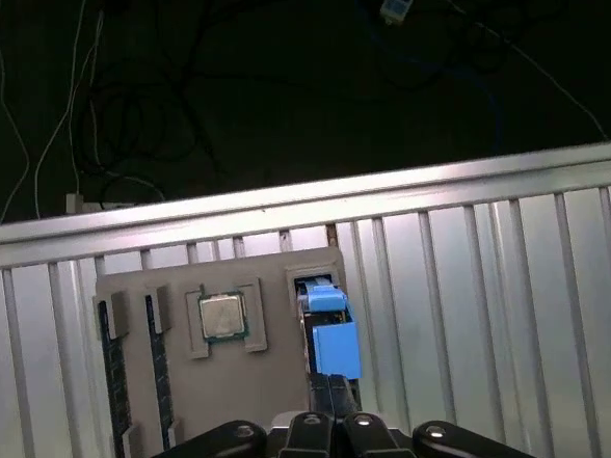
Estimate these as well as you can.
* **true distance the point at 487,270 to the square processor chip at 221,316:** 227 mm
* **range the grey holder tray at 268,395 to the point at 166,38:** 1169 mm
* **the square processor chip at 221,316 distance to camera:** 326 mm
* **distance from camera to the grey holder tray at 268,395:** 338 mm
